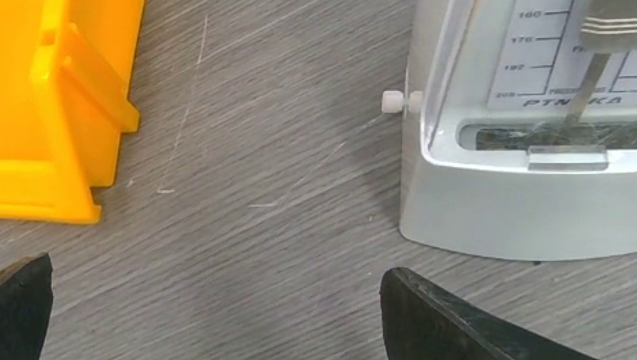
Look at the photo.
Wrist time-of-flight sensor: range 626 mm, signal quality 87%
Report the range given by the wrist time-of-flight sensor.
The wrist time-of-flight sensor gives a range of 626 mm.

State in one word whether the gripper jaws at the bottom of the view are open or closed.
Open

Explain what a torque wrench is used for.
A torque wrench is used to tighten a nut or bolt to a specific torque.

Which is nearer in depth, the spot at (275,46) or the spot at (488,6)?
spot at (488,6)

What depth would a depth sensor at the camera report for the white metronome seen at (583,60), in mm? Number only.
158

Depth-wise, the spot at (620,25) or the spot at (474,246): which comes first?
spot at (620,25)

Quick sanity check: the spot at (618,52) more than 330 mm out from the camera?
Nope

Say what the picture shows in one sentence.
The picture shows a close view of a grey, wood-grain surface with part of a white metronome on the right, a yellow plastic object on the left and dark gripper fingers at the bottom.

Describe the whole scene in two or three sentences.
A white metronome with a numbered scale and a pendulum stands at the right on a grey, wood-grain surface. Part of a yellow plastic object, which looks like a bin, is at the upper left. Two dark gripper fingers reach in from the bottom edge, with scuffed, empty surface between the objects.

